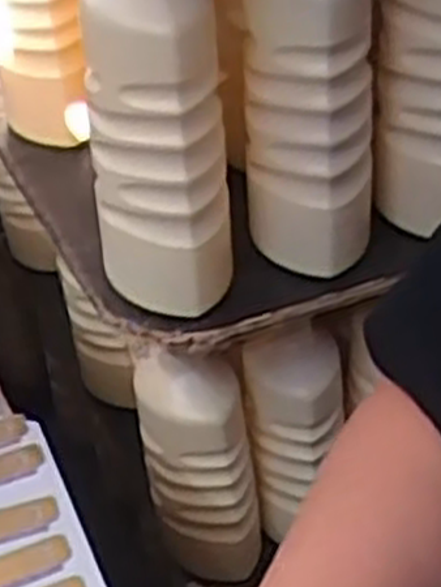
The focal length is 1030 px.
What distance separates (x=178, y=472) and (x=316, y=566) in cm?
37.5

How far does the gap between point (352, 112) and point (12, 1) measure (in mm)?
272

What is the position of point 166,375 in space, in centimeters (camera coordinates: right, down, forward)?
(-3.6, 5.5, 68.9)

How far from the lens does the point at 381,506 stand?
35.8cm

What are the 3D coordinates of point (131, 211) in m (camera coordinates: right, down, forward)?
(-0.047, -0.043, 0.567)

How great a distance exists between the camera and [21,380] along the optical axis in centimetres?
151.4

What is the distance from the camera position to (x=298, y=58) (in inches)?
21.69

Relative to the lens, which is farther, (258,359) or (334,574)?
(258,359)

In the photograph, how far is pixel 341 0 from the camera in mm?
539

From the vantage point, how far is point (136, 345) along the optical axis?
2.002 feet

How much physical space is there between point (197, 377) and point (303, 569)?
345 millimetres

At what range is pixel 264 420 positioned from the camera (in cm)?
72.4

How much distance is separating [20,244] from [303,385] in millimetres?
555

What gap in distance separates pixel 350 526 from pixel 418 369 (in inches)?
2.74

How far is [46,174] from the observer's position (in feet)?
2.492

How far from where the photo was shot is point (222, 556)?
2.541 ft

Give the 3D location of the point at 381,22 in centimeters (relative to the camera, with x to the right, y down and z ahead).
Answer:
(9.4, -15.6, 62.3)

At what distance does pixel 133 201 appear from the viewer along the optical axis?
562mm

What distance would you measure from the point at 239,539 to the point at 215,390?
13.3 cm
